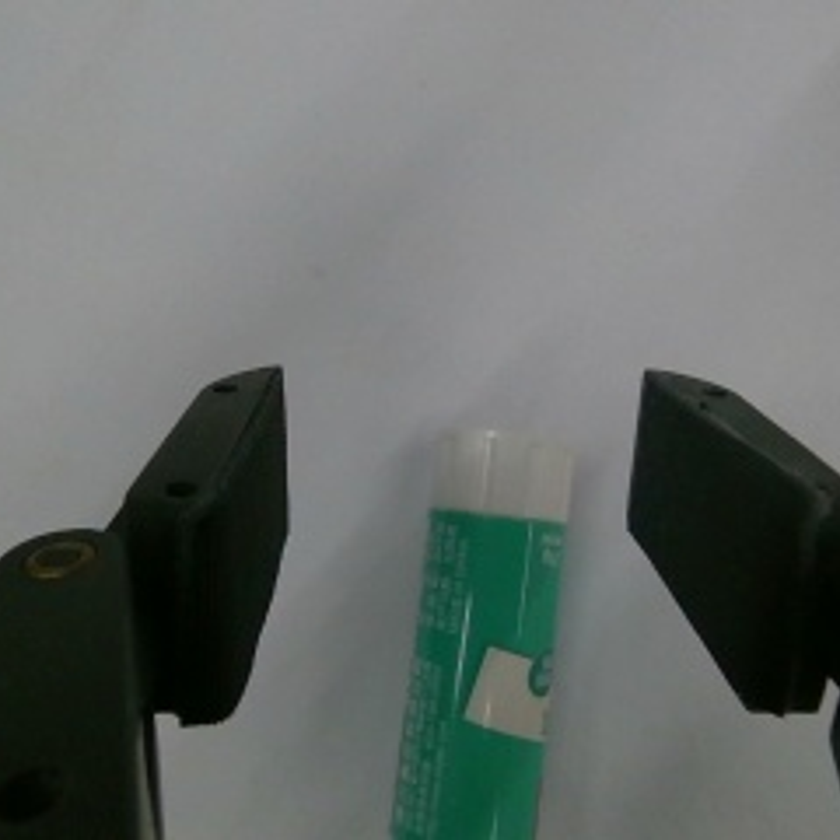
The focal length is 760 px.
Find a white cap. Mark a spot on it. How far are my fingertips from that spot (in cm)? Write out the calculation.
Where the fingertips would meet: pixel (478, 470), depth: about 11.4 cm
White cap: pixel (502, 470), depth: about 12.9 cm
Forward = object depth - fingertip depth = 12.9 - 11.4 = 1.5 cm
Right of the fingertips: about 0.6 cm
Down from the fingertips: about 0.1 cm
Straight-line distance = sqrt(forward^2 + right^2 + down^2) = sqrt(1.5^2 + 0.6^2 + 0.1^2) = 1.6 cm
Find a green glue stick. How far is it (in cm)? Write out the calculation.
Pixel: (467, 796)
Opposite edges: (418, 631), (550, 645)
Size in the image = sqrt((550 - 418)^2 + (645 - 631)^2) = 133 px
Physical size: about 2.3 cm
Depth = focal length * physical size / size in the image = 760 * 2.3 / 133 = 13.1 cm
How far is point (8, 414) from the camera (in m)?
0.164
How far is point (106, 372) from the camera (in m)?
0.163
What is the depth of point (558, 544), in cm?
13.2
